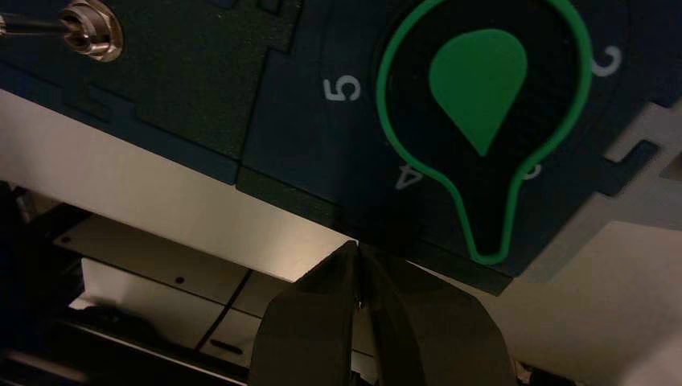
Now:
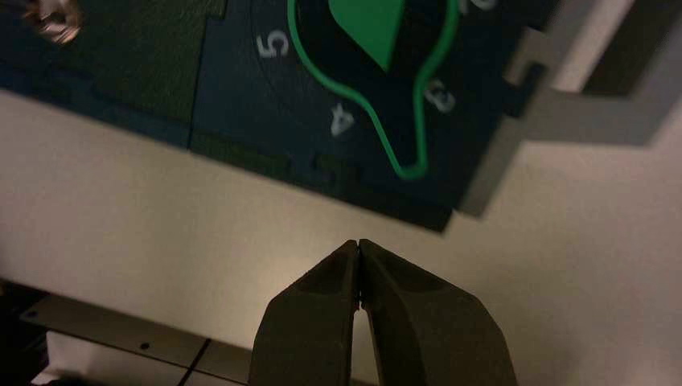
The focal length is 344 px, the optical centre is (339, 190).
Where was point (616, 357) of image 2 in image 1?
out of view
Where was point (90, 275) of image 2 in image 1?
[131, 194]
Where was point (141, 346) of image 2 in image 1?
[176, 280]
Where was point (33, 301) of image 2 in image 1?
[67, 226]
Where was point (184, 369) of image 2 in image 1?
[221, 306]
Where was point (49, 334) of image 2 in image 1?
[84, 260]
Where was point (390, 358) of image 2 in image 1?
on the gripper
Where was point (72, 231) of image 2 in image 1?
[112, 140]
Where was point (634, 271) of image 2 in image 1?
out of view
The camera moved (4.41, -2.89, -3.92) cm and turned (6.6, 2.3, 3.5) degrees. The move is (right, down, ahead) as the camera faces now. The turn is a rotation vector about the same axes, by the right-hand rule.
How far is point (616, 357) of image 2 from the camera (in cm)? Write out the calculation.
Same point in image 1: out of view, so can't triangulate
Depth by eye ~ 24.8 cm
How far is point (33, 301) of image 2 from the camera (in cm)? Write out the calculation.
Same point in image 1: (67, 226)
Lens distortion: small
Corrected for the turn = (67, 226) rotated by (-6.6, -2.3, -3.5) degrees = (41, 287)
Parallax in y = 287 - 301 = -14 px
Pixels from centre = 287 - 190 = 97 px
Depth = (focal length * move down - pixels from centre * move ahead) / parallax = (344 * (-2.89) - 97 * (-3.92)) / (-14) = (-994.16 - (-380.24)) / (-14) = -613.92 / (-14) = 43.9 cm
